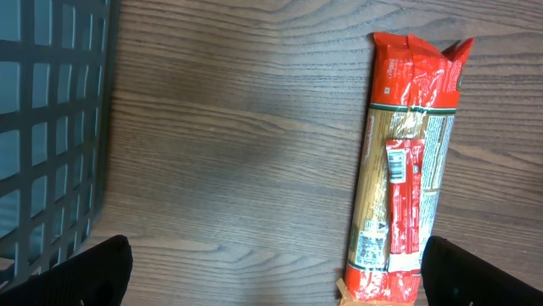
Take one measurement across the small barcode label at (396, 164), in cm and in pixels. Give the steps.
Real size ≈ 3.2 cm
Edge pixels: (396, 150), (398, 183)
Apparent size = √((398 − 396)² + (183 − 150)²) = 33 px
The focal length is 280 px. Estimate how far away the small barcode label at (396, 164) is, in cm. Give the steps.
Distance = focal length × real size / apparent size = 280 × 3.2 / 33 = 27.2 cm
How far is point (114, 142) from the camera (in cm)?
29.3
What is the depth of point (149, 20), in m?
0.261
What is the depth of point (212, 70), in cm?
27.4
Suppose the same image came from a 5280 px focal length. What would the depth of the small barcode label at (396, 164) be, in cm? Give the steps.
Distance = focal length × real size / apparent size = 5280 × 3.2 / 33 = 512.0 cm
